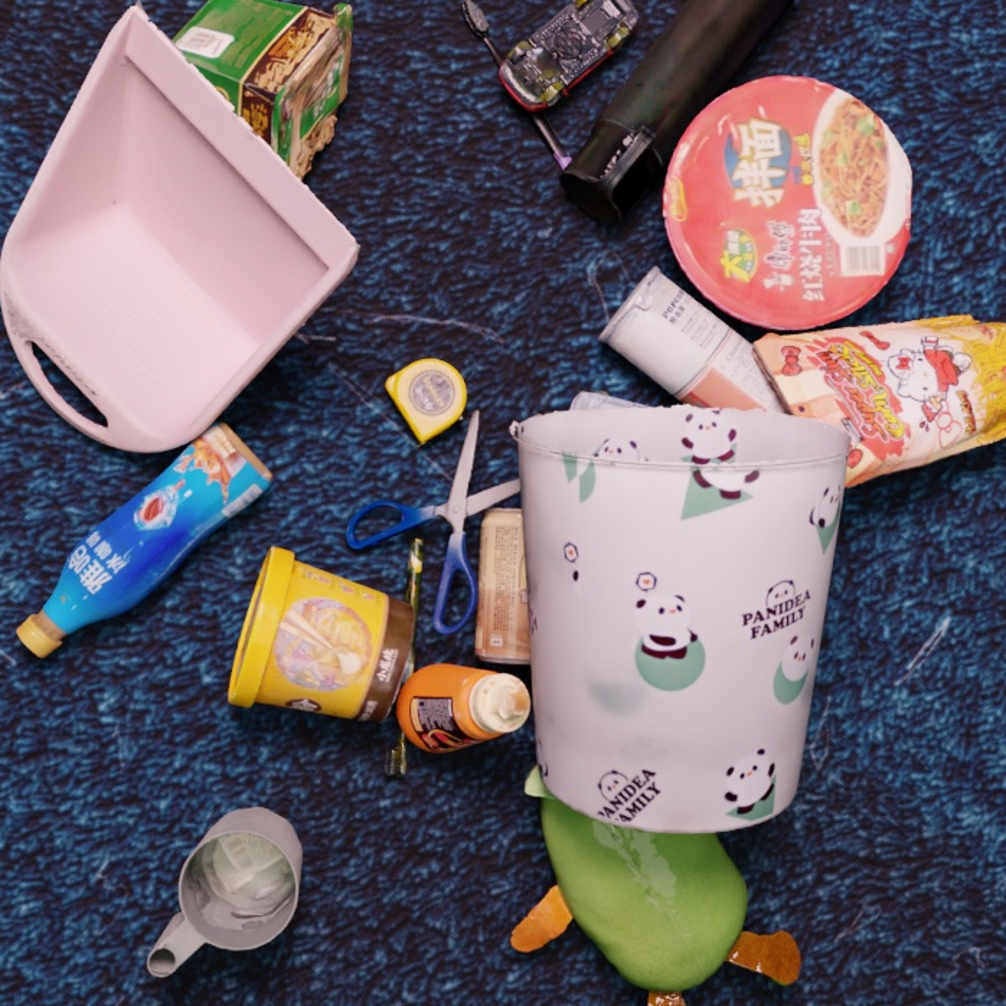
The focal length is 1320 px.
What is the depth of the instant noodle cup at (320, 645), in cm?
97.6
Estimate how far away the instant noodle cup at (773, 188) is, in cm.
102.8
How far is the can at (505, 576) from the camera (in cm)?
101.0
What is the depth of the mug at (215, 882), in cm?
96.8
